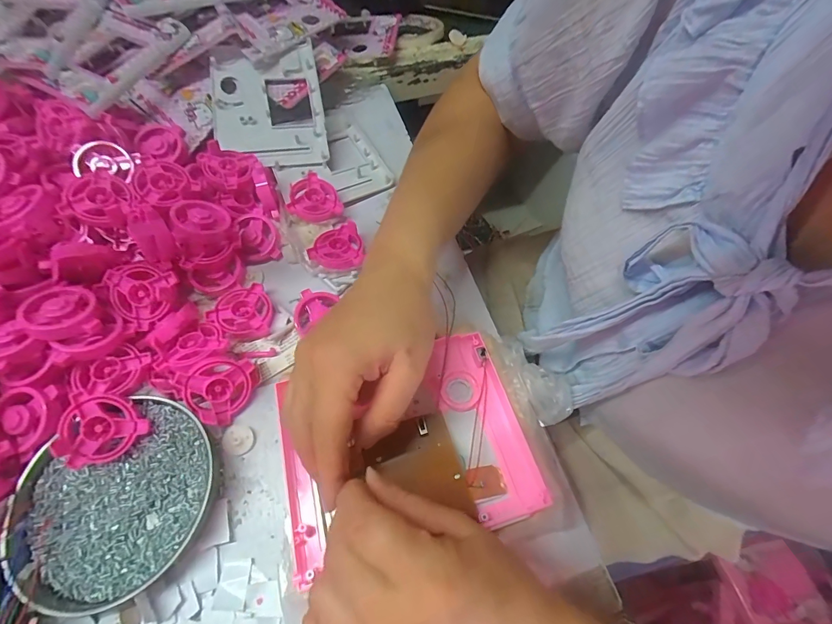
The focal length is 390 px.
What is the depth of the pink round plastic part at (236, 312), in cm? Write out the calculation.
Edges: (205, 314), (274, 314)
Physical size ≈ 6.3 cm
Size in pixels = 274 − 205 = 69 px
Depth = focal length × physical size / size in pixels = 390 × 6.3 / 69 = 35.6 cm
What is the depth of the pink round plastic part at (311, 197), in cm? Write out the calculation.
Edges: (285, 205), (343, 205)
Physical size ≈ 6.1 cm
Size in pixels = 343 − 285 = 58 px
Depth = focal length × physical size / size in pixels = 390 × 6.1 / 58 = 41.0 cm
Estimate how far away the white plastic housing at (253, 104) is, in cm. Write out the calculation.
Edges: (306, 40), (306, 165)
Physical size ≈ 14.0 cm
Size in pixels = 165 − 40 = 125 px
Depth = focal length × physical size / size in pixels = 390 × 14.0 / 125 = 43.7 cm
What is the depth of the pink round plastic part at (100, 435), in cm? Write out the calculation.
Edges: (57, 431), (149, 431)
Physical size ≈ 6.9 cm
Size in pixels = 149 − 57 = 92 px
Depth = focal length × physical size / size in pixels = 390 × 6.9 / 92 = 29.2 cm
